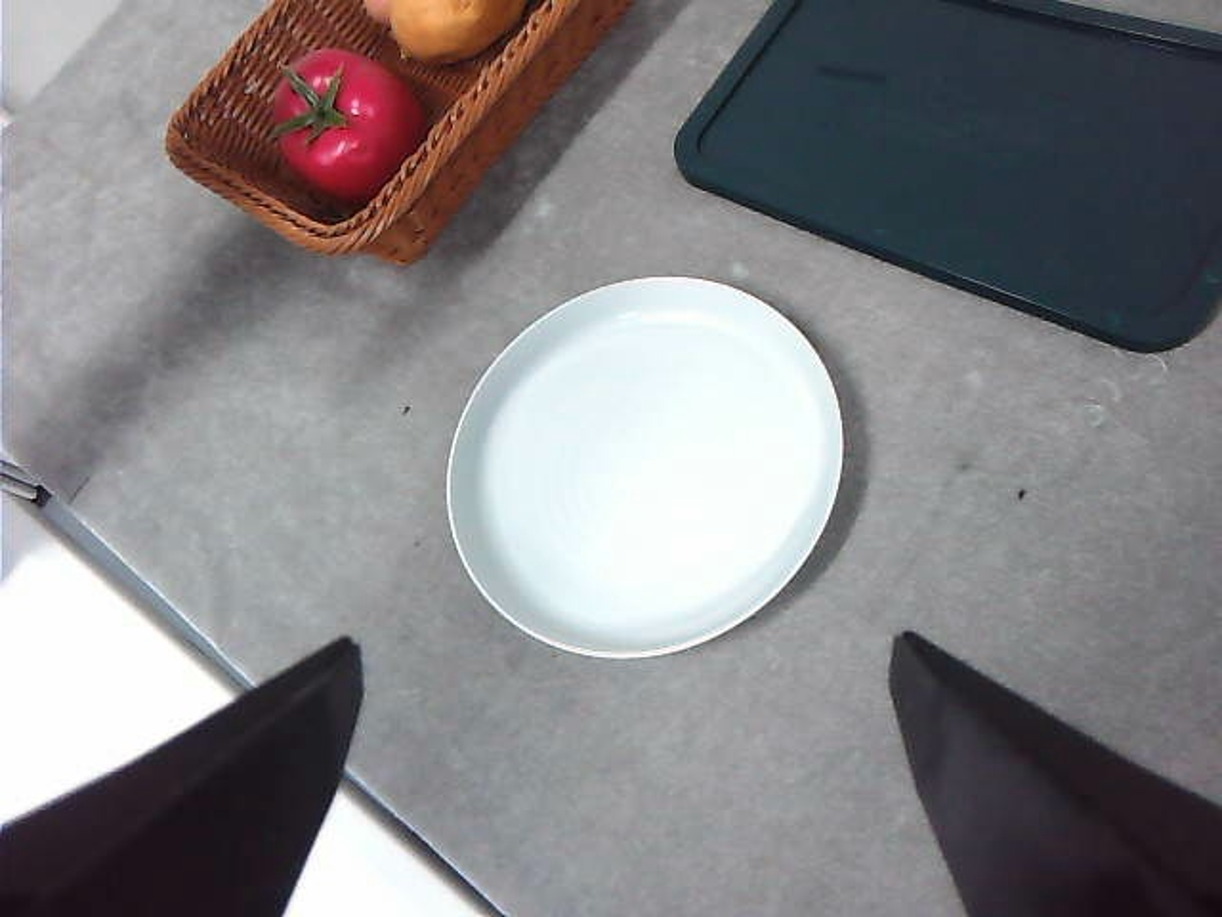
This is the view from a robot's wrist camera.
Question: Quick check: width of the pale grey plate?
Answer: 19 centimeters, roughly.

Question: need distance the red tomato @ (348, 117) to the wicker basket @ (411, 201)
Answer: It's about 6 centimeters.

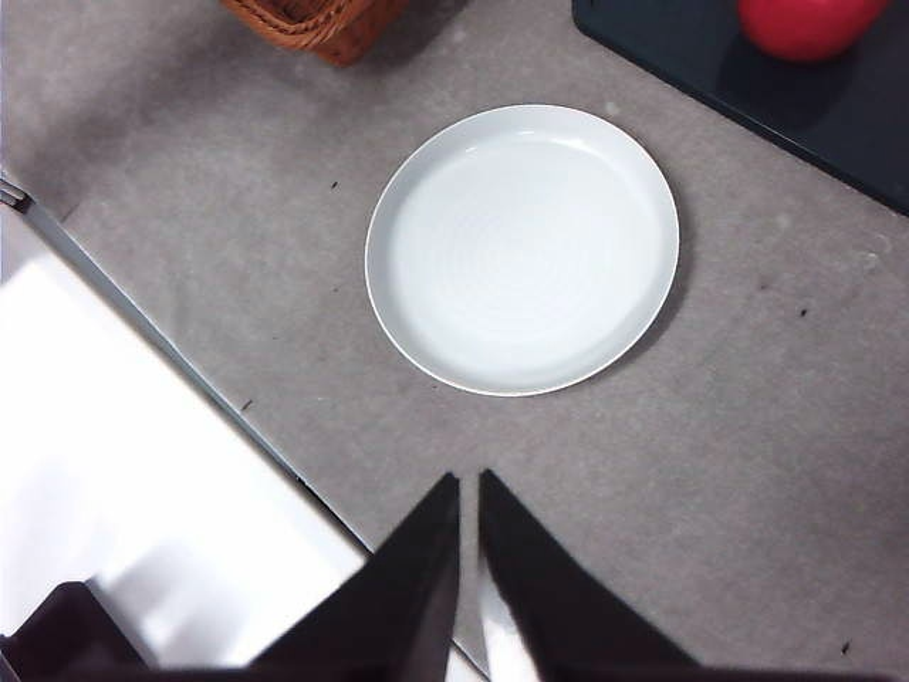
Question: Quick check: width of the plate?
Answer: 19 centimeters, roughly.

